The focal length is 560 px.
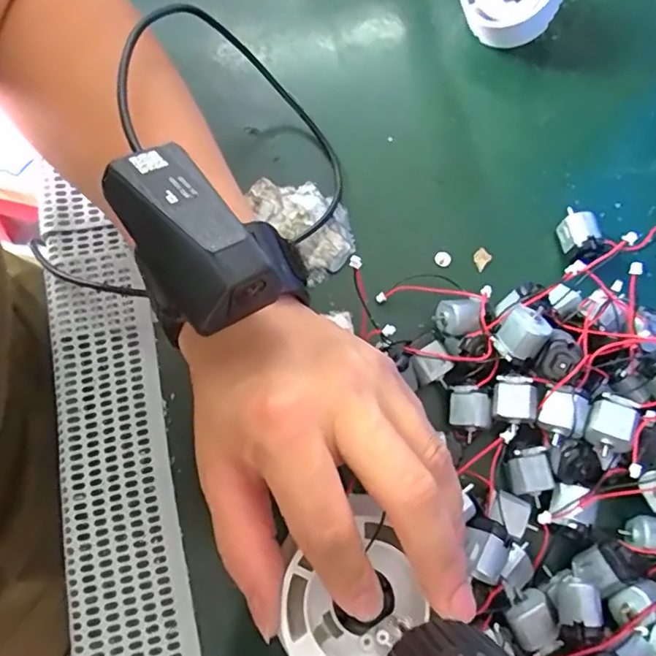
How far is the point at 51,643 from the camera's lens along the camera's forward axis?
0.306 meters

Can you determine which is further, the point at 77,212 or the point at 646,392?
the point at 77,212

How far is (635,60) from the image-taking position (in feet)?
1.089

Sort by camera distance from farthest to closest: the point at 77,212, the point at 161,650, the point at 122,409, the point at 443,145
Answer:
the point at 443,145
the point at 77,212
the point at 122,409
the point at 161,650

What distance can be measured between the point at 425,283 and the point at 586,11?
0.218m

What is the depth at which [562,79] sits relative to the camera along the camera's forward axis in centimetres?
33.6

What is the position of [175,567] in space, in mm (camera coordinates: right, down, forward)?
(-69, 108, 253)

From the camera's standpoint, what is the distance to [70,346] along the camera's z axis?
0.280 metres

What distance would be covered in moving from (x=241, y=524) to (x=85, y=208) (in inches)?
8.03

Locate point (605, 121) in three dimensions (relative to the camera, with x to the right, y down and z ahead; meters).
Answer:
(0.161, -0.120, 0.325)

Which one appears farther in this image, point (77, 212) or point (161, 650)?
point (77, 212)

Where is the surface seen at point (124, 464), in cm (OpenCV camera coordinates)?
(-9.7, 6.5, 26.6)

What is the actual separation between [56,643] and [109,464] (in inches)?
5.02

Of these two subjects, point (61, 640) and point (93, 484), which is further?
point (61, 640)

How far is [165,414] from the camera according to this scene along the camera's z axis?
0.274 m

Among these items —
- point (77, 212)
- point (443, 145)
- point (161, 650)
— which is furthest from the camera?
point (443, 145)

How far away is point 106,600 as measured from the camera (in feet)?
0.811

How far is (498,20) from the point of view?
31.8 centimetres

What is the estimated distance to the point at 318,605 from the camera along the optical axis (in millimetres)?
183

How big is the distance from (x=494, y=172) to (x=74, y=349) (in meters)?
0.247

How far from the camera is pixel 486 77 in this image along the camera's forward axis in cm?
33.7

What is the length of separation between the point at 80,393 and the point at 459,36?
30.5cm

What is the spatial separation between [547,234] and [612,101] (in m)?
0.096
